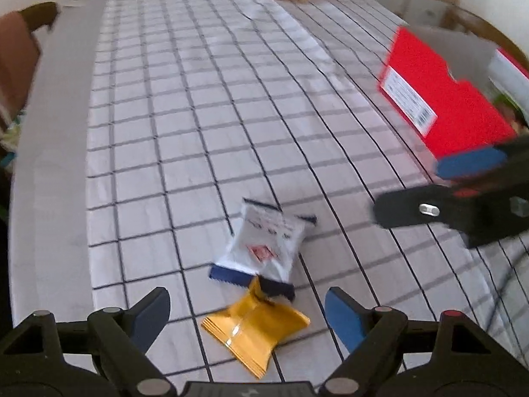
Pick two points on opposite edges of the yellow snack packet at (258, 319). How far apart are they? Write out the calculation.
Physical size ≈ 4.5 cm
Opposite edges: (230, 351), (274, 302)
Size in the image = √((274 - 230)² + (351 - 302)²) = 66 px
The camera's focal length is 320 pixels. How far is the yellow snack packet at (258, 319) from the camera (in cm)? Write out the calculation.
Depth = focal length × physical size / size in the image = 320 × 4.5 / 66 = 21.8 cm
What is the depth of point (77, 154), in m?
0.299
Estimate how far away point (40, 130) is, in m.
0.317
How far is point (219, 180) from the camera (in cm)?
29.2
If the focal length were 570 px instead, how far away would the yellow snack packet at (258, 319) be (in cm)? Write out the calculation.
Depth = focal length × physical size / size in the image = 570 × 4.5 / 66 = 38.9 cm
